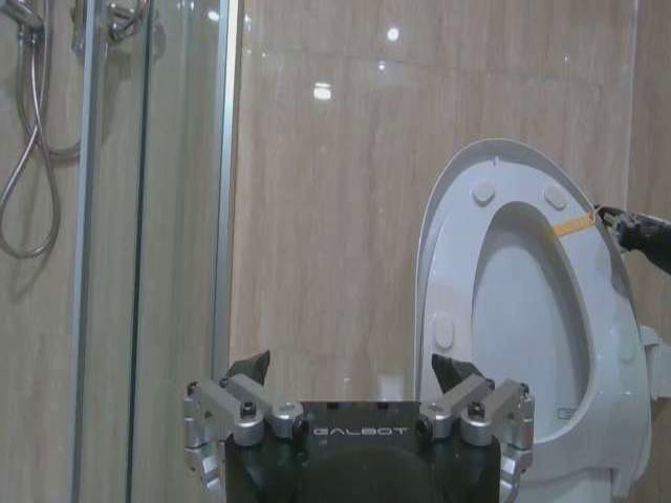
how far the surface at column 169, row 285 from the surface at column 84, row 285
about 20.0cm
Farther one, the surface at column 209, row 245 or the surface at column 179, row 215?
the surface at column 209, row 245
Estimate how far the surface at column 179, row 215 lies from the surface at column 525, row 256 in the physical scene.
about 65.1cm
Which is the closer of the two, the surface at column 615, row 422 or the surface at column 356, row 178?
the surface at column 615, row 422
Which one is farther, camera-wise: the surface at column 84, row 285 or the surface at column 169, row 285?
the surface at column 169, row 285
